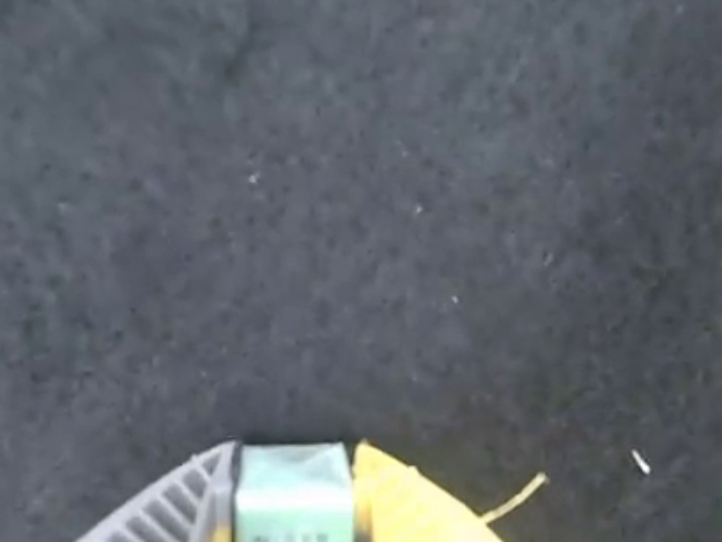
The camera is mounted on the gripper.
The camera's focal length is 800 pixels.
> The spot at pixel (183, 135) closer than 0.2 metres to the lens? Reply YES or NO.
YES.
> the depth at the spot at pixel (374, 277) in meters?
About 0.147 metres.
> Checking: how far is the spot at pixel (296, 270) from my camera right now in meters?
About 0.144 metres.
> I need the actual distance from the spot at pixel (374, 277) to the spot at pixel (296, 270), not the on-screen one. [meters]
About 0.014 metres.
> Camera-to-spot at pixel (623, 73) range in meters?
About 0.151 metres.
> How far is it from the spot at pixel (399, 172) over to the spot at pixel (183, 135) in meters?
About 0.038 metres.
